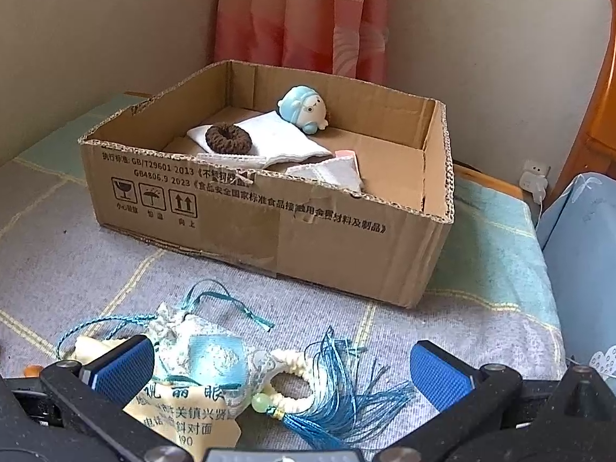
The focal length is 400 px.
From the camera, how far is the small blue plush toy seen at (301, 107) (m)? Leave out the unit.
0.399

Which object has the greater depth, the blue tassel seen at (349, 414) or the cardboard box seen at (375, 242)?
cardboard box

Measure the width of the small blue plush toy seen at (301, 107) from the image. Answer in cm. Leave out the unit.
5.6

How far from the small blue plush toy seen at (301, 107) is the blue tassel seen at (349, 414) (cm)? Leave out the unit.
31.1

